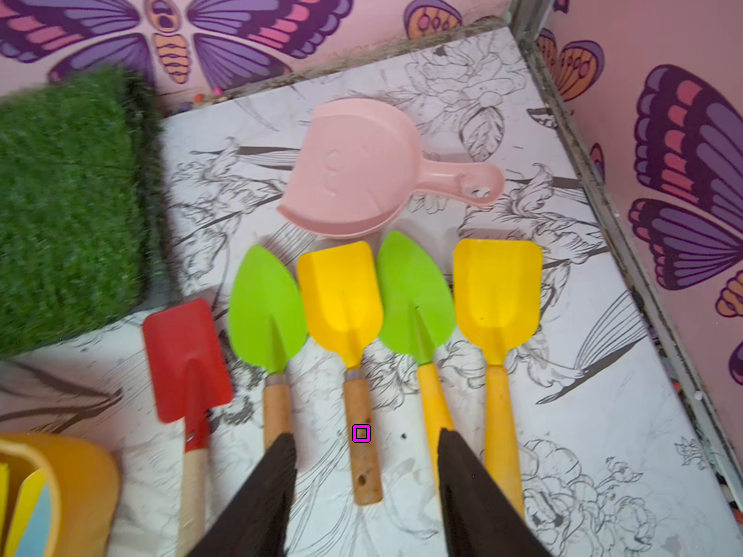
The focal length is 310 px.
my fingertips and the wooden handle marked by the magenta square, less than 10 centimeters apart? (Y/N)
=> N
